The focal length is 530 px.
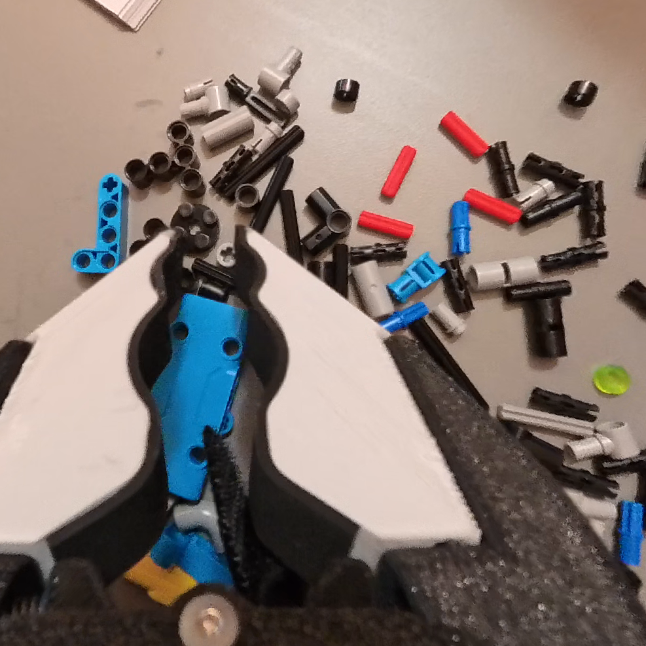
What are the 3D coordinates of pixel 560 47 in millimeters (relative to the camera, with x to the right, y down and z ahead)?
(68, -84, 171)

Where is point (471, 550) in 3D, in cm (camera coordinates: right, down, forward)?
(1.6, 2.6, 6.9)

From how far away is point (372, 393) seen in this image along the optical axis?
87 mm

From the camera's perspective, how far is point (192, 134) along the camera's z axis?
0.16 metres

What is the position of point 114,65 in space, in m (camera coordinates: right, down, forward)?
(-0.070, -0.087, 0.160)

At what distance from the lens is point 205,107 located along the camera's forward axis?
0.16 m

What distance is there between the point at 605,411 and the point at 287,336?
112mm

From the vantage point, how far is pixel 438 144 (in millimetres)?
168

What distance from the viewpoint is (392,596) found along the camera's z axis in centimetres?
6.7

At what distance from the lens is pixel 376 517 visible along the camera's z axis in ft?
0.23

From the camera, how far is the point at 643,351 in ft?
0.56

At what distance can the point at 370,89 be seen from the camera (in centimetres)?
16.7

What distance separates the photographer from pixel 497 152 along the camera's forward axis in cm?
16.4
